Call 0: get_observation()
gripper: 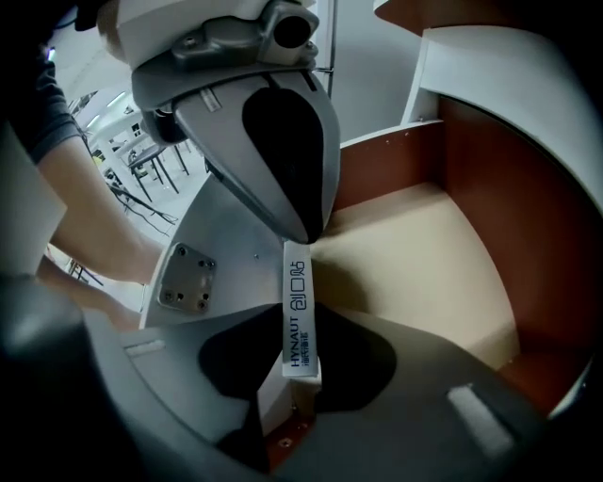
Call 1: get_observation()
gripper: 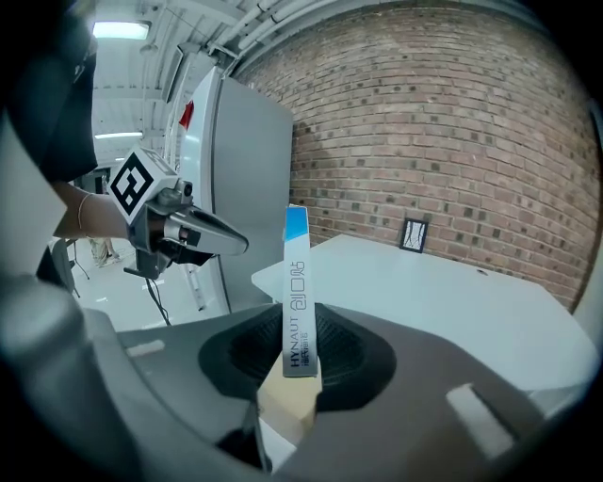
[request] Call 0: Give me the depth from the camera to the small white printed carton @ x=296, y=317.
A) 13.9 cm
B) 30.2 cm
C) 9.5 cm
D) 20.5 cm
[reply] C
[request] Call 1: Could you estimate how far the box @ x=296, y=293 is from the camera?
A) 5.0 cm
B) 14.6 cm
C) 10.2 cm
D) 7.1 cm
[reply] C
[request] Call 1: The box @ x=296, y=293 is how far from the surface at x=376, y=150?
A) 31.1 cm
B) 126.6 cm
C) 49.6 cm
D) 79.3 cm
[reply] D
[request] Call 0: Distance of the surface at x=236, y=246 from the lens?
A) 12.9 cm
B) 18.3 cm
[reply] A
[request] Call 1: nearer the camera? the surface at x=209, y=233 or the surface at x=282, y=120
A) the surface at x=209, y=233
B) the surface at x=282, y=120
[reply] A
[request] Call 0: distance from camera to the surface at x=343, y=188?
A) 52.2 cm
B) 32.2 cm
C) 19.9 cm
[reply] C
